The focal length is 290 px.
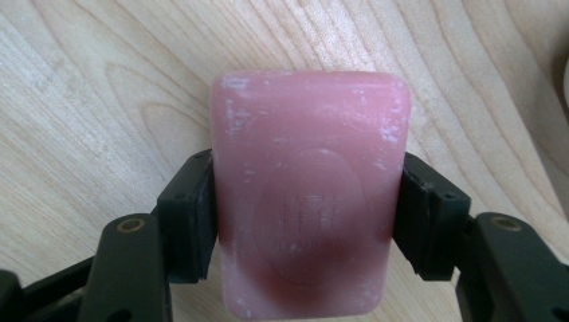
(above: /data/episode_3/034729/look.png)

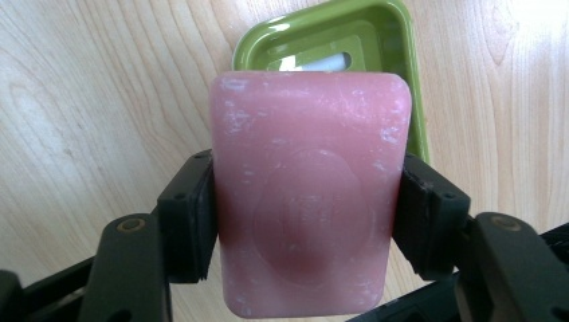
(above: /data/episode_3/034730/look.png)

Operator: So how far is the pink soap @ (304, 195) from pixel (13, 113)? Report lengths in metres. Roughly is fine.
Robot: 0.17 meters
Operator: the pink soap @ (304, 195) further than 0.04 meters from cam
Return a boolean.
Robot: true
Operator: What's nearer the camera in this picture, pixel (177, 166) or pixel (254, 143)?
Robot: pixel (254, 143)
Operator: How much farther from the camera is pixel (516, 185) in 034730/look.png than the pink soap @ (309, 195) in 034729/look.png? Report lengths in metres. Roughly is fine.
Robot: 0.17 meters
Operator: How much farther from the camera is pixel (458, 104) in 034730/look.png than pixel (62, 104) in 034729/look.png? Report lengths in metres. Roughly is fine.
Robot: 0.12 meters
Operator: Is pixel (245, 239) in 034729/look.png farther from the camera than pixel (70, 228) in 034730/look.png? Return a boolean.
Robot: false
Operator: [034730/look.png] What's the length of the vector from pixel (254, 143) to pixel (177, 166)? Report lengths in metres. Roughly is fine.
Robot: 0.12 meters
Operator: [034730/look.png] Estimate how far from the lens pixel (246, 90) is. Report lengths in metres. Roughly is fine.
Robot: 0.07 meters
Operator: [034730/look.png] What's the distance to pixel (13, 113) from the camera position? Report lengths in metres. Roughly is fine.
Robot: 0.15 meters
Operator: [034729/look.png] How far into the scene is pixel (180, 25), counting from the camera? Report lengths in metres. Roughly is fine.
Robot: 0.09 meters
